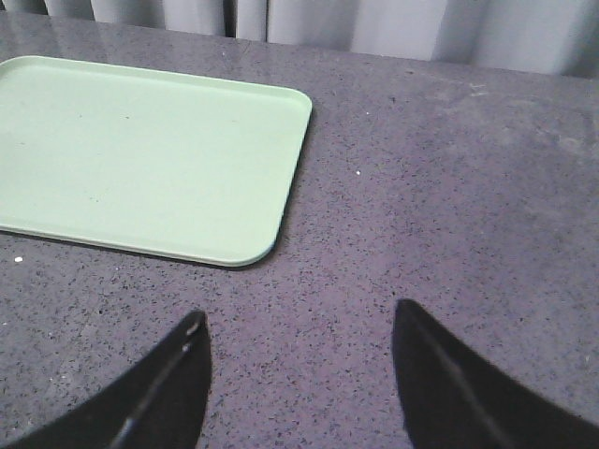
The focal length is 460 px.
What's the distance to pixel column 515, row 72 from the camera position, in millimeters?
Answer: 618 mm
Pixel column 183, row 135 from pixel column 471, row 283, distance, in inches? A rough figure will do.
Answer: 12 in
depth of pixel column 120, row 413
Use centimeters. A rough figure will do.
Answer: 7 cm
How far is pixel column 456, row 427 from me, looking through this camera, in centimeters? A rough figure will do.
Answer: 7 cm
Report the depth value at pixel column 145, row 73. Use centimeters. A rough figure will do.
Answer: 56 cm
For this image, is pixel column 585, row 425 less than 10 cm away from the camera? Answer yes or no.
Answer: yes
